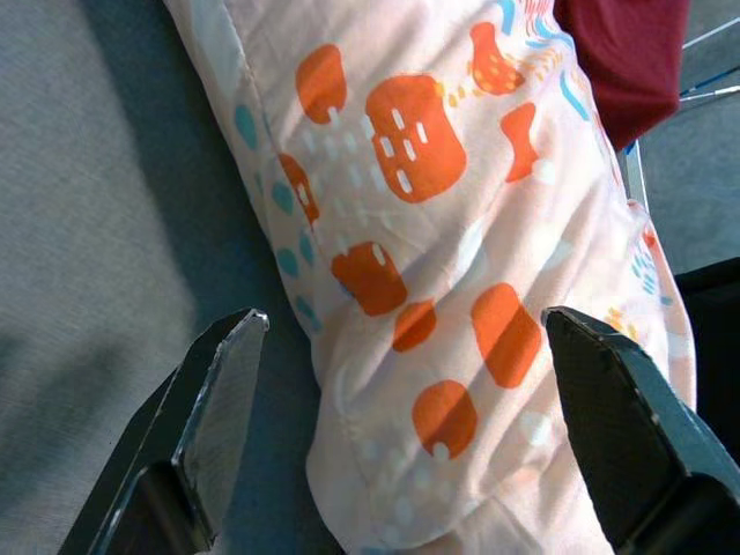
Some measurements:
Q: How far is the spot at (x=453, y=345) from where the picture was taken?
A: Roughly 6.2 inches
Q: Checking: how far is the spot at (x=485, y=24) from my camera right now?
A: Roughly 7.4 inches
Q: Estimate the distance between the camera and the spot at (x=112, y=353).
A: Roughly 6.7 inches
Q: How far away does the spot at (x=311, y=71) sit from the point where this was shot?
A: Roughly 6.8 inches
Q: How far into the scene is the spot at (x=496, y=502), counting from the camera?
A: Roughly 5.6 inches
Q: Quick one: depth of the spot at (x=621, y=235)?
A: Roughly 8.2 inches
